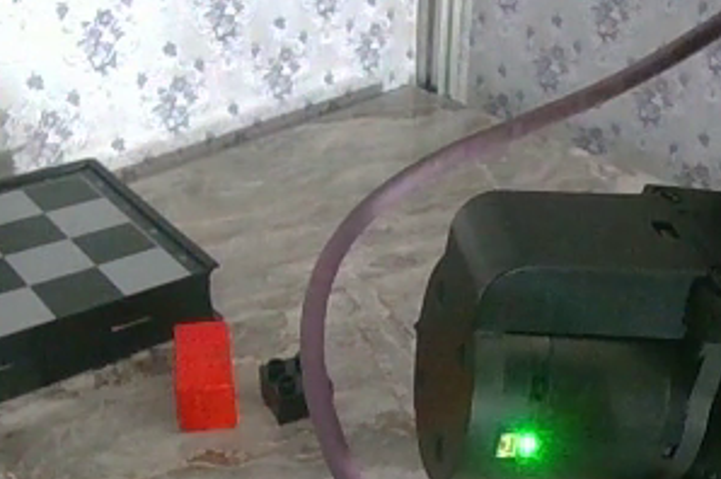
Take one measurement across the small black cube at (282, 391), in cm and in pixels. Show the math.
Real span ≈ 3.5 cm
Edges: (277, 360), (287, 422)
Span in the image = √((287 - 277)² + (422 - 360)²) = 63 px
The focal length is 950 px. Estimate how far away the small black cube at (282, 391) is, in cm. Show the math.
Depth = focal length · real span / span in the image = 950 · 3.5 / 63 = 52.8 cm
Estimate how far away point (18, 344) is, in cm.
50.2
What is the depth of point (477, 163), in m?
0.807
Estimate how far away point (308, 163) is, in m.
0.786
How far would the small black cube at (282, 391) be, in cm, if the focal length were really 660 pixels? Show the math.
Depth = focal length · real span / span in the image = 660 · 3.5 / 63 = 36.7 cm
